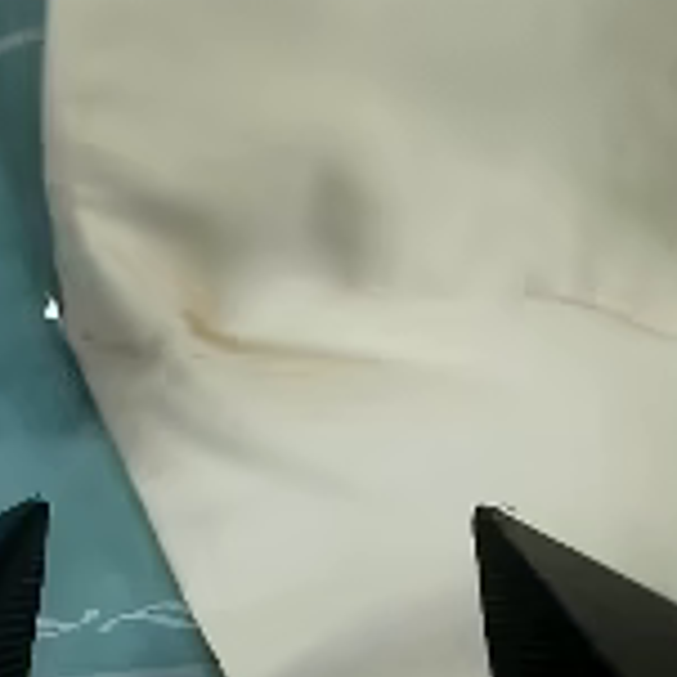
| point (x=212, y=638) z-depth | 23cm |
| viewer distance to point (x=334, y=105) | 16cm |
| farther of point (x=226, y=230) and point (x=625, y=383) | Point (x=625, y=383) |
